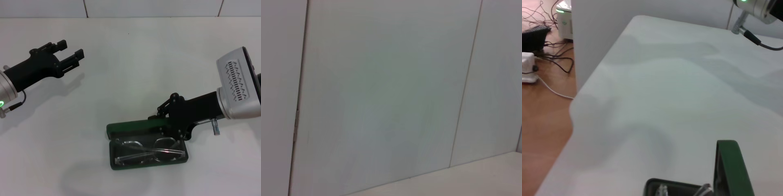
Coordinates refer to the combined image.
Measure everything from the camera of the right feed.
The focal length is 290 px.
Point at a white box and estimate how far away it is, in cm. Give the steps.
Pixel: (528, 68)
Opposite edges: (530, 52), (530, 83)
Apparent span = 83 - 52 = 31 px
Actual span: about 15.2 cm
Distance = focal length * actual span / apparent span = 290 * 15.2 / 31 = 142.2 cm
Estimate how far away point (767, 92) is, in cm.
47.7
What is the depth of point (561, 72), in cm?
162.8
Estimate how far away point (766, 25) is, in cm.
67.4
